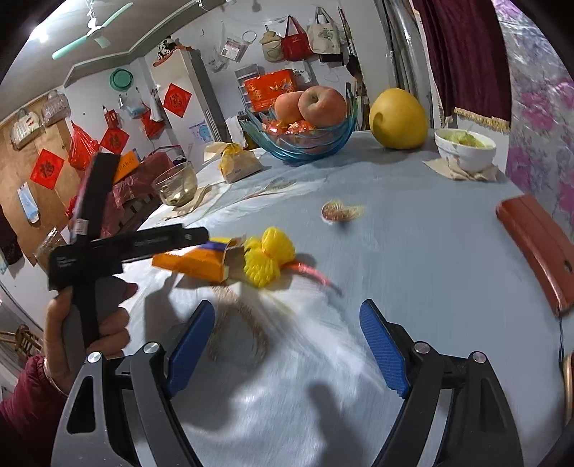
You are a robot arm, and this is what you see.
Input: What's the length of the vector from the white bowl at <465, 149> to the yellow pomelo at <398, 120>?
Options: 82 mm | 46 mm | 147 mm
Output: 147 mm
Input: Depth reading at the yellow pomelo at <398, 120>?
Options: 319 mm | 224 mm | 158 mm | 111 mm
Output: 319 mm
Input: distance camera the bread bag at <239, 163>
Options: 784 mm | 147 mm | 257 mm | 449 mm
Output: 449 mm
